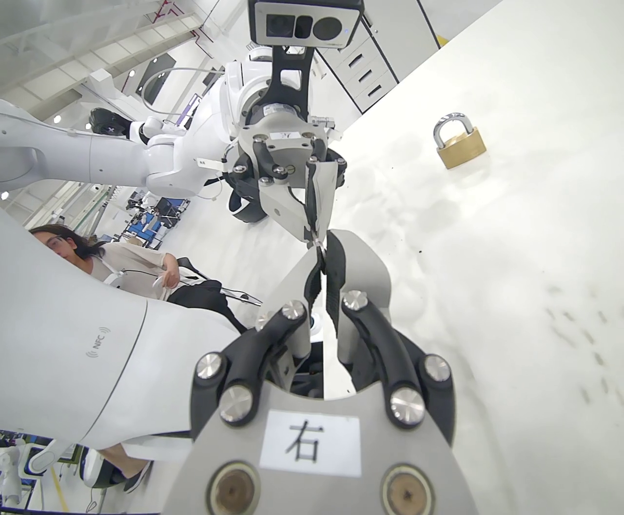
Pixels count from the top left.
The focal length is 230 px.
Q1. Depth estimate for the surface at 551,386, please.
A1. about 13.3cm

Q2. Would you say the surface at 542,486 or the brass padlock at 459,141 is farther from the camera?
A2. the brass padlock at 459,141

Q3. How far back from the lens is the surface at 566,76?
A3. about 21.3cm

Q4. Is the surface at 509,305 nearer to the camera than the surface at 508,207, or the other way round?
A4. the surface at 509,305

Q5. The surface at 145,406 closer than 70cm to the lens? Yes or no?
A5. yes

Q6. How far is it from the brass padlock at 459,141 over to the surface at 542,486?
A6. about 27.9cm

